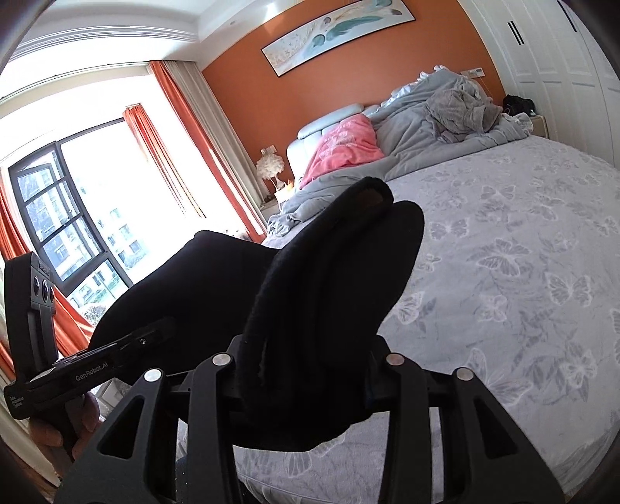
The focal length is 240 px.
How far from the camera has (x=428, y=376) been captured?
70mm

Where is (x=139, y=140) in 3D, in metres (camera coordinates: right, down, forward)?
(-1.757, -1.156, 1.810)

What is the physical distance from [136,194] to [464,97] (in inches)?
110.34

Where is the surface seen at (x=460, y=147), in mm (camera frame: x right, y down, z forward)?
(794, -545, 972)

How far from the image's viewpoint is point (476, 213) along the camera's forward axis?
1.780ft

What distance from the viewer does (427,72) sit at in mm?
1366

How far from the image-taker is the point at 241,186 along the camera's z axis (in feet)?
6.911

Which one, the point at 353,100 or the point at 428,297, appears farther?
the point at 353,100

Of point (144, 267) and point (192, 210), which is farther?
point (192, 210)

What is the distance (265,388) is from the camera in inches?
2.85

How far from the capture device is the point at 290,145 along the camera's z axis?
195.6 cm

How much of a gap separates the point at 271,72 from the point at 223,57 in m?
0.642

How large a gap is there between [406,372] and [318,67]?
2.302 metres

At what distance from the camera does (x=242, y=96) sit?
198.8 cm

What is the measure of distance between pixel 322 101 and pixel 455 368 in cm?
217.0

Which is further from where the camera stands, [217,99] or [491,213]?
[217,99]

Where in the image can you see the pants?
(329,278)

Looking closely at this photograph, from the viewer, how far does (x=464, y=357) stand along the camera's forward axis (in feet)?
0.904
